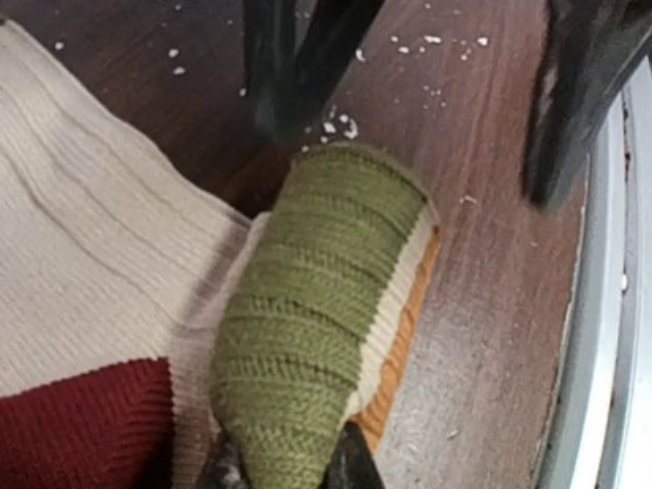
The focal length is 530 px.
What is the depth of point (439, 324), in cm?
14.3
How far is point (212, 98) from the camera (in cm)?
17.5
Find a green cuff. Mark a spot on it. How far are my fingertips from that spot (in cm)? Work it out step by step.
Where the fingertips would meet: pixel (288, 445), depth: about 9.3 cm
Green cuff: pixel (318, 286), depth: about 9.3 cm
Forward = object depth - fingertip depth = 9.3 - 9.3 = 0.0 cm
Right of the fingertips: about 0.5 cm
Down from the fingertips: about -3.2 cm
Straight-line distance = sqrt(forward^2 + right^2 + down^2) = sqrt(0.0^2 + 0.5^2 + (-3.2)^2) = 3.2 cm
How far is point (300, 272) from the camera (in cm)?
9.5
